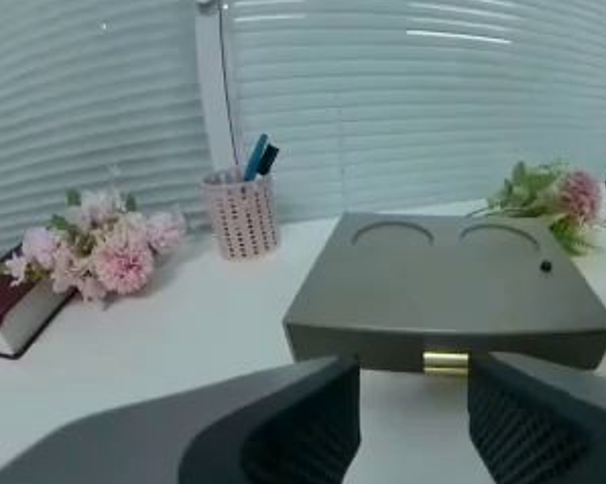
<question>Let me know the depth of point (468, 243).
(a) 0.27m
(b) 0.15m</question>
<answer>a</answer>
<question>Let me know the depth of point (537, 379).
(a) 0.04m
(b) 0.09m
(c) 0.14m
(d) 0.06m</question>
<answer>d</answer>
<question>Let me know the depth of point (480, 295).
(a) 0.44m
(b) 0.30m
(c) 0.21m
(d) 0.64m</question>
<answer>c</answer>
<question>Let me know the depth of point (413, 15).
(a) 0.35m
(b) 0.23m</question>
<answer>a</answer>
<question>Let me know the depth of point (192, 360).
(a) 0.26m
(b) 0.53m
(c) 1.08m</question>
<answer>a</answer>
<question>Let me know the depth of point (586, 275).
(a) 0.37m
(b) 0.18m
(c) 0.25m</question>
<answer>c</answer>
